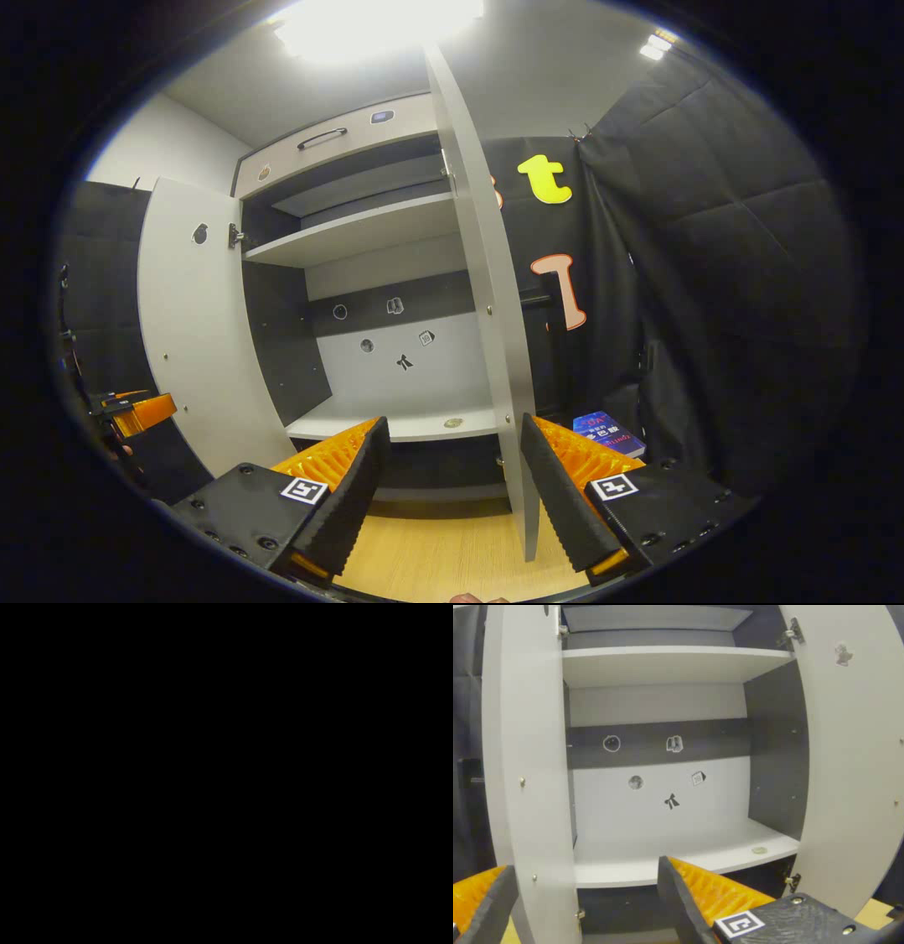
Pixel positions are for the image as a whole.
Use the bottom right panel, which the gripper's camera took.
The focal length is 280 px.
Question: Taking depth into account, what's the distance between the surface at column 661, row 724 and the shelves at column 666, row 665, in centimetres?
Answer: 11.0cm

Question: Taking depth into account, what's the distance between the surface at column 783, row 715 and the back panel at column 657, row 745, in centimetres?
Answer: 16.9cm

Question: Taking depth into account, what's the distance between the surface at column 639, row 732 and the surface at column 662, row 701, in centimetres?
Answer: 5.6cm

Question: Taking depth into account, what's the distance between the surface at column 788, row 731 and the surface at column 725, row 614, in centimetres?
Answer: 18.5cm

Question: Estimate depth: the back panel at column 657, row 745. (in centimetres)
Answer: 35.3cm

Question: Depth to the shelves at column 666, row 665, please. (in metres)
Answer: 0.253m

